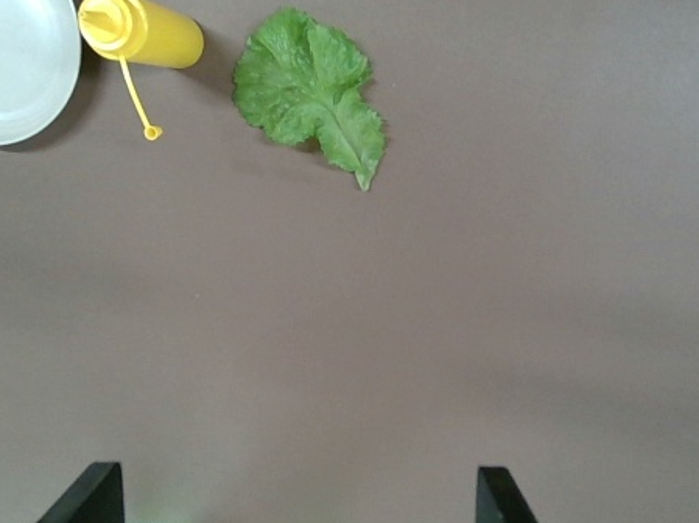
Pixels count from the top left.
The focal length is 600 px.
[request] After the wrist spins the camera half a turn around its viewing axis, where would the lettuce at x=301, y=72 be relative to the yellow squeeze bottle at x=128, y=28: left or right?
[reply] left
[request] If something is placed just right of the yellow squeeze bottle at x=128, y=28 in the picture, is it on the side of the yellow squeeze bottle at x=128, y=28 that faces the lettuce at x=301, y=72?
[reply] yes
